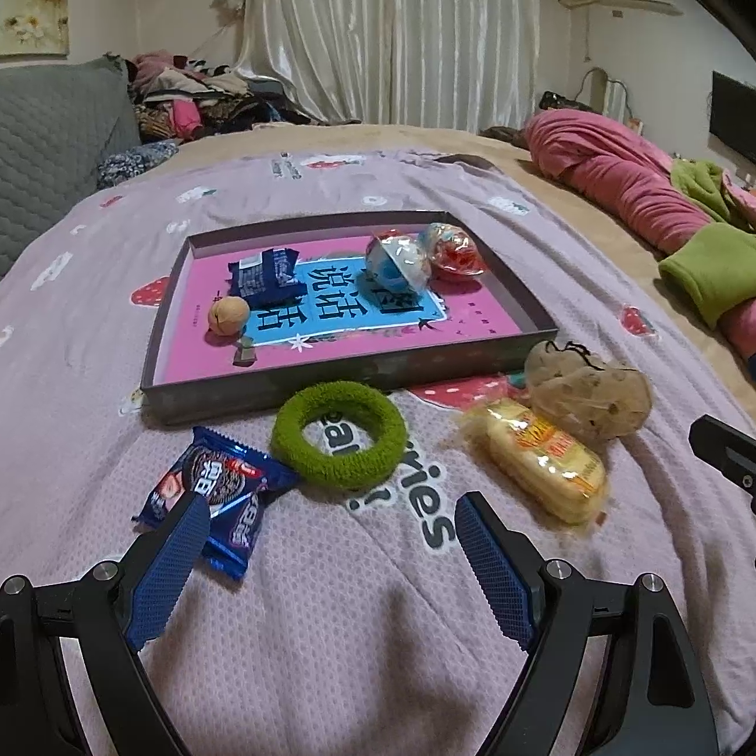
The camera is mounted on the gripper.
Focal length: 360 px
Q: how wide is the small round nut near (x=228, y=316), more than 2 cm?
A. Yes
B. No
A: A. Yes
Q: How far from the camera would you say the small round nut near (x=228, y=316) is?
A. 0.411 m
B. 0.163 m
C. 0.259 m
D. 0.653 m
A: C. 0.259 m
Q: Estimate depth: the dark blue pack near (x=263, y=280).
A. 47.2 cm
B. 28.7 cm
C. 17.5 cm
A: B. 28.7 cm
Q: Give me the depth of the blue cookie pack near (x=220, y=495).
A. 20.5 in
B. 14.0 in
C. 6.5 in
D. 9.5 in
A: C. 6.5 in
